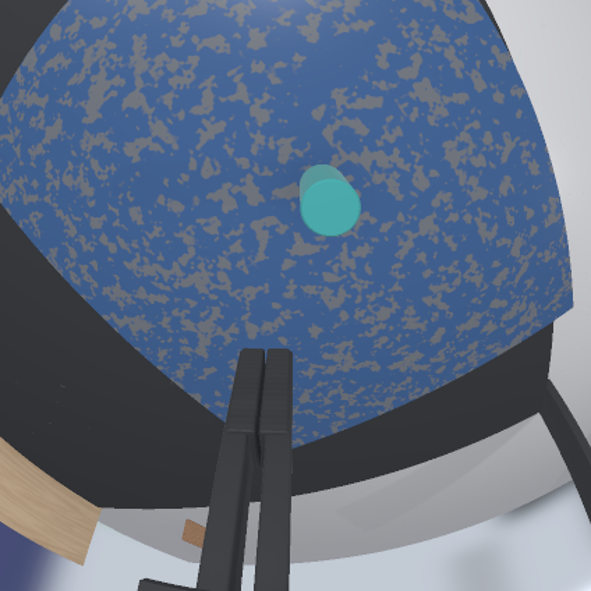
Operator: 73 mm: is the cylinder seen at (328, 201) farther than that from the camera?
Robot: Yes
Operator: Would you say the spot at (70, 71) or the spot at (559, 298) is farther from the camera?
Robot: spot at (559, 298)
Operator: By how much does the camera's distance to the spot at (452, 339) exceed its distance to the spot at (495, 213)? Answer in mm. A rough figure will do.
Robot: 60
Operator: Estimate how far from the lens the spot at (374, 16) is. Answer in mm. A rough figure will do.
Robot: 134
Operator: What's the depth of the spot at (495, 427) in this frame? Answer in mm. A rough figure will do.
Robot: 340
Operator: Tell me the distance from the viewpoint to the spot at (456, 322). Answer in mm. A rough figure will do.
Robot: 248
